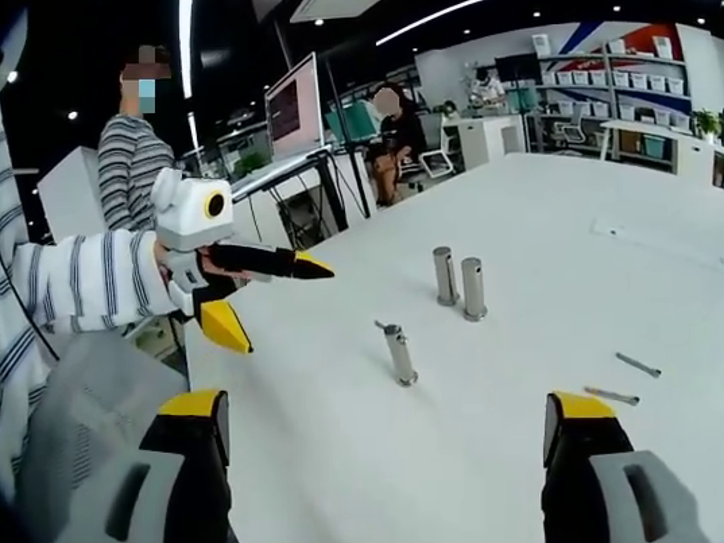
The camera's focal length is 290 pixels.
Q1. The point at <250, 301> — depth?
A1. 0.456 meters

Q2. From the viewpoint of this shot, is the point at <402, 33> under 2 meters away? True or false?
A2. False

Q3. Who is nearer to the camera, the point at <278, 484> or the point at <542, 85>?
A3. The point at <278, 484>

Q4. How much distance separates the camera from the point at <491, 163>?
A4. 0.838 meters

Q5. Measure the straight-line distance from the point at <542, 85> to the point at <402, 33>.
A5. 2.599 meters

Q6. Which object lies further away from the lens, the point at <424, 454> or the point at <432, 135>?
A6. The point at <432, 135>

